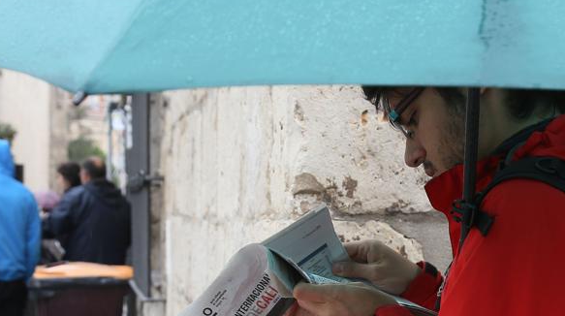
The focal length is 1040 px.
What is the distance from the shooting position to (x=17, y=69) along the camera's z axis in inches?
39.5

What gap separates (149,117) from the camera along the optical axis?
20.5 ft

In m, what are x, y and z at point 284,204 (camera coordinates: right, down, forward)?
(0.00, 0.09, 2.03)

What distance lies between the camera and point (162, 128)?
586 centimetres

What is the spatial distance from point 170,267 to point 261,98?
268 cm

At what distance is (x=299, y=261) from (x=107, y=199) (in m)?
6.48

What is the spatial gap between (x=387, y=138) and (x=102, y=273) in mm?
5169

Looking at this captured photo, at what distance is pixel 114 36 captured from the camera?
915 millimetres

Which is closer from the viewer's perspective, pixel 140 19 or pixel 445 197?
pixel 140 19

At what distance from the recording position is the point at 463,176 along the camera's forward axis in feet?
4.44

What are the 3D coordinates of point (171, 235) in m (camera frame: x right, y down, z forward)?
(-0.52, 0.36, 4.85)

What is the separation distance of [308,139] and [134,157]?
494 cm

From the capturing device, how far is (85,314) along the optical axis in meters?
6.87

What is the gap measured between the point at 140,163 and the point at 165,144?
915 mm

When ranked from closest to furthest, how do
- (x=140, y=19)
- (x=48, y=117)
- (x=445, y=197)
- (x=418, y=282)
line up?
(x=140, y=19), (x=445, y=197), (x=418, y=282), (x=48, y=117)

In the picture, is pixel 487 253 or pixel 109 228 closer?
pixel 487 253

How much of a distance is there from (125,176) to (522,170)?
764cm

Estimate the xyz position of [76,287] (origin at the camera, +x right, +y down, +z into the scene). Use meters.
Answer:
(-1.34, 0.84, 6.82)

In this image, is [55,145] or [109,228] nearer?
[109,228]

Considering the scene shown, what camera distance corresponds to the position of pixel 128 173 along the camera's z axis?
7382 mm

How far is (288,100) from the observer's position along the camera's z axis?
2.04 m

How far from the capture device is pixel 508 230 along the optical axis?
45.6 inches

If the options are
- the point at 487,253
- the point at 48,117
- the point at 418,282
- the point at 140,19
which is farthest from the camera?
the point at 48,117
